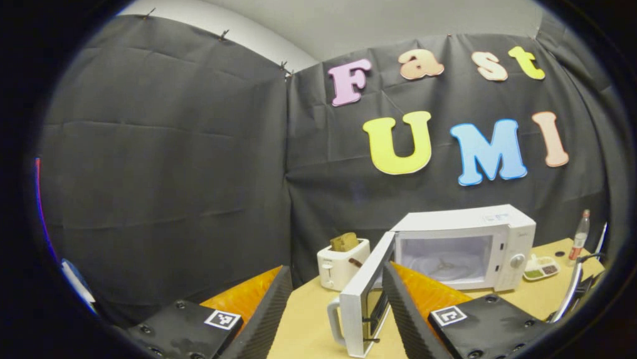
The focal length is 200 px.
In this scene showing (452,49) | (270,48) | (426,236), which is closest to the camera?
(426,236)

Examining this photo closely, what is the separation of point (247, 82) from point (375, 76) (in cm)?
79.9

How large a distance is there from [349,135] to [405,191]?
0.451 meters

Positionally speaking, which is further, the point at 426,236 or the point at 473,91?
the point at 473,91

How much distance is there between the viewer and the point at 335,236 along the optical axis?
3.408 ft

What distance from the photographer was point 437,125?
2.648ft

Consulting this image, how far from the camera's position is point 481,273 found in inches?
15.61

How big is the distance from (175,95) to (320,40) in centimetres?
258.1

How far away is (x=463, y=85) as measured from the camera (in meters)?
0.728

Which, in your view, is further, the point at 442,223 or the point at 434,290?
the point at 442,223

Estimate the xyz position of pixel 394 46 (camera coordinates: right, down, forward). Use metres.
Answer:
(0.491, -1.021, 1.000)

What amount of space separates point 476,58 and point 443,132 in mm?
643

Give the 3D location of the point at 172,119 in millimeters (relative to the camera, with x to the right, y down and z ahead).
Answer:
(-656, -293, 676)

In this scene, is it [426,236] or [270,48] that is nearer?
[426,236]

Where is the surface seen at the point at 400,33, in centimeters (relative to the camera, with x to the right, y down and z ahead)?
(103.5, -221.6, 182.1)

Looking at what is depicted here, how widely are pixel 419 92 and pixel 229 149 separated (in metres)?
1.041

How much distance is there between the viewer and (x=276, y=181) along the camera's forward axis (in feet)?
3.674

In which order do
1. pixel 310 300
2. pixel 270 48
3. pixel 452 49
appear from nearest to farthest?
pixel 310 300, pixel 452 49, pixel 270 48

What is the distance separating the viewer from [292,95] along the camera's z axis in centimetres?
131.1

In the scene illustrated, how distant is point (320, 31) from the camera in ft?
6.839

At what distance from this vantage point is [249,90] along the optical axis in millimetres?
1072

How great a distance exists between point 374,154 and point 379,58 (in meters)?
0.785

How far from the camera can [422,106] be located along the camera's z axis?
0.864 meters
